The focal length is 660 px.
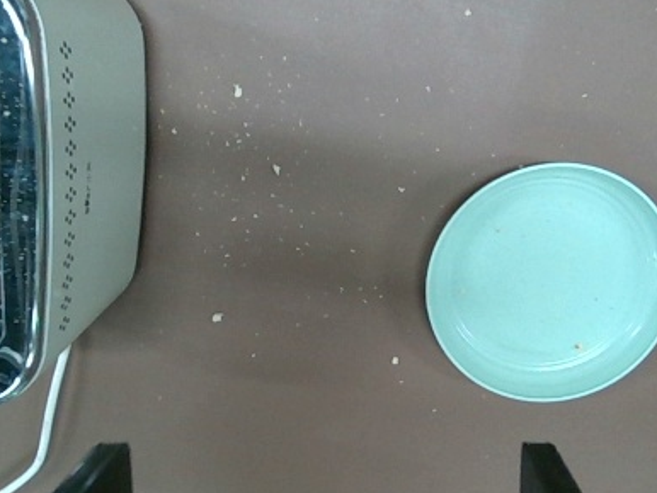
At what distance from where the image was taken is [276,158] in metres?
0.510

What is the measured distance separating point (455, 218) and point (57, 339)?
0.934 feet

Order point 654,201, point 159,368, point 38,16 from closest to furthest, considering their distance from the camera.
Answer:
point 38,16
point 654,201
point 159,368

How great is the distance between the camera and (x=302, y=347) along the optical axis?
0.556m

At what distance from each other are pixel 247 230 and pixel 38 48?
234mm

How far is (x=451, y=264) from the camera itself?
0.516m

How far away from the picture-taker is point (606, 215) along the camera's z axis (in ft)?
1.643

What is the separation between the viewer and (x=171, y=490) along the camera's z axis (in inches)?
23.75

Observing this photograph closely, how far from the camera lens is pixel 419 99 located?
0.492 metres

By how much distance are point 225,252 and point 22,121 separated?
8.95 inches

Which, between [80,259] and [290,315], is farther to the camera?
[290,315]

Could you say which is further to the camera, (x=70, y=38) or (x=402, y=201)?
(x=402, y=201)

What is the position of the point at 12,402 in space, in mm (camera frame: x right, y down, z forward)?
(-268, 132, 584)

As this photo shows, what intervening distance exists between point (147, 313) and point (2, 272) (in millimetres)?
208

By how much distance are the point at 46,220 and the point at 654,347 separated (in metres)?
0.472

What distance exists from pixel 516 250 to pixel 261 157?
0.213m

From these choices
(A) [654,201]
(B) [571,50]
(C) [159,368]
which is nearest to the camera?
(B) [571,50]

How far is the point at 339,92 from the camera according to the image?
0.493m

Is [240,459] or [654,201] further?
[240,459]

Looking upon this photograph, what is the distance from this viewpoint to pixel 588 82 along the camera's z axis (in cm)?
48.1

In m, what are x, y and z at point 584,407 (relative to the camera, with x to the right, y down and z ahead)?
(0.220, 0.138, 0.561)

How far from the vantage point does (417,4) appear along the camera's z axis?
471 mm

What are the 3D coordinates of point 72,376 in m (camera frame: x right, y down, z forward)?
(-0.214, 0.109, 0.574)
